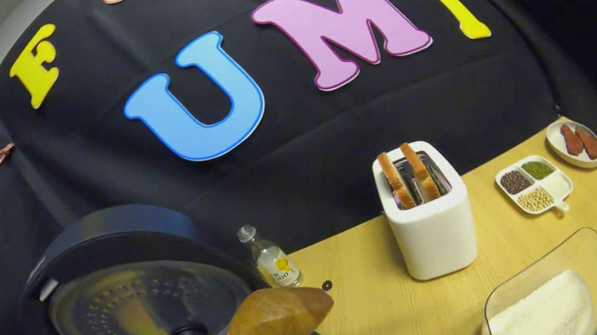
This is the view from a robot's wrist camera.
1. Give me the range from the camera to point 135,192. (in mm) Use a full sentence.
The camera is separated from point 135,192 by 580 mm.
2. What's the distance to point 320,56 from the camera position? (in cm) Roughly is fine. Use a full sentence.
From where the picture was taken, point 320,56 is about 53 cm away.
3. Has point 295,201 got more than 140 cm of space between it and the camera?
Nope.
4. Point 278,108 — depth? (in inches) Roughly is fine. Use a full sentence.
The z-distance from the camera to point 278,108 is 23 in.
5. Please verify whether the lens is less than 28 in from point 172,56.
Yep.
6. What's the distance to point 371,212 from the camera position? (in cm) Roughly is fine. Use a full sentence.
Along the camera's viewing axis, point 371,212 is 66 cm out.
